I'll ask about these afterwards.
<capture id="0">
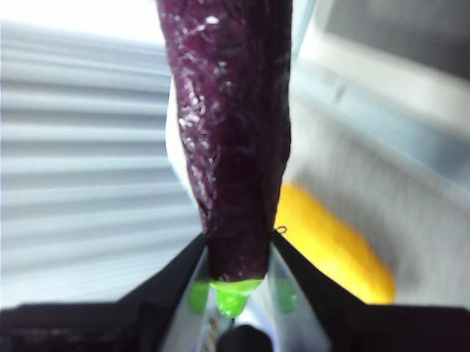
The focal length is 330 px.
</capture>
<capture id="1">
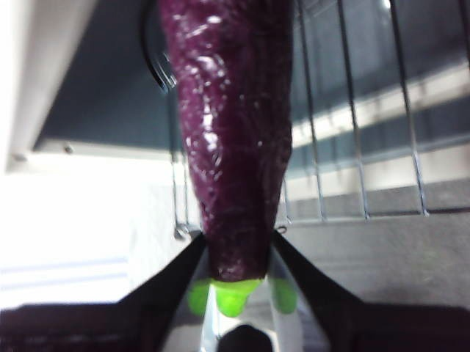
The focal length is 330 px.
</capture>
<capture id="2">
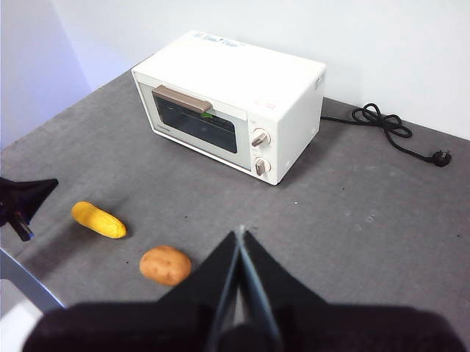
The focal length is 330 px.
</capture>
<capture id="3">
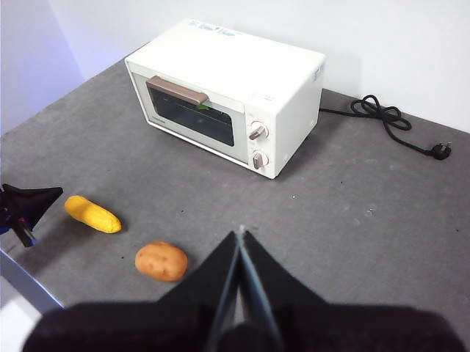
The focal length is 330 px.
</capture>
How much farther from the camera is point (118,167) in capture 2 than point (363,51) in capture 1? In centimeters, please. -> 57.2
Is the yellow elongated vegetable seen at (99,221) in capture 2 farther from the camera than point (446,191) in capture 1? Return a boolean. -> true
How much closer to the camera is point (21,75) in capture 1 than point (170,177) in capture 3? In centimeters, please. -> 61.6
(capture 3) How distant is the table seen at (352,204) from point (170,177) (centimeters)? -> 39.1
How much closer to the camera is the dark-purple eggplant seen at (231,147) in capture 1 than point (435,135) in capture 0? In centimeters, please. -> 9.8
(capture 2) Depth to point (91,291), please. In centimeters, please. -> 58.7
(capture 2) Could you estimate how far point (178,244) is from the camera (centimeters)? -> 64.1
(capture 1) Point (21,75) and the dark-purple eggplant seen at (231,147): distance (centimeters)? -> 8.2
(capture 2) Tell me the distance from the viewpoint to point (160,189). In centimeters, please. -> 73.6
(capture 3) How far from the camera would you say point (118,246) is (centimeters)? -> 62.6
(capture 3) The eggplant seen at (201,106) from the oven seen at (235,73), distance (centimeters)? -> 9.2
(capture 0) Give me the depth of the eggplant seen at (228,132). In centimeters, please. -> 9.2
